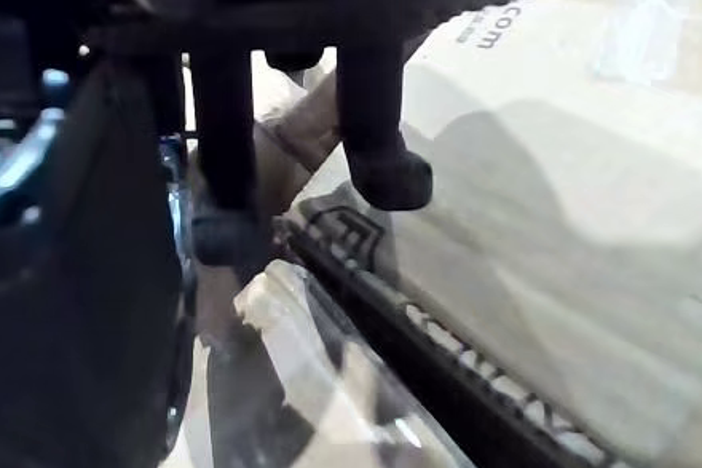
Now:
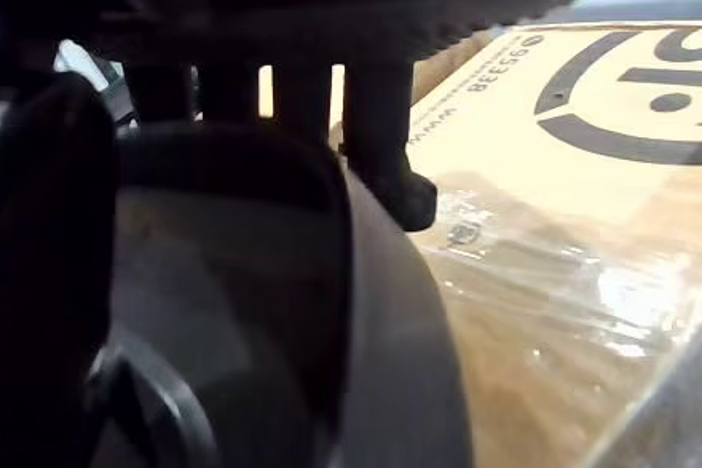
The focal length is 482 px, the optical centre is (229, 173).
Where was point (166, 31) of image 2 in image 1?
on the gripper
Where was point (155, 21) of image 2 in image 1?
on the gripper
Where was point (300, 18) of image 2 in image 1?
on the gripper
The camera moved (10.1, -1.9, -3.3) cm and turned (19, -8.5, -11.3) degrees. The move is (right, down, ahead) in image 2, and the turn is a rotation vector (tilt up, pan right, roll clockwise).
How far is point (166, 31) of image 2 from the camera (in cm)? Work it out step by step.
In image 1: it moves with the camera, so can't triangulate
Estimated depth ≈ 6.2 cm
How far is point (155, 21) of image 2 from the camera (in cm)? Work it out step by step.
In image 1: it moves with the camera, so can't triangulate
Estimated depth ≈ 5.9 cm
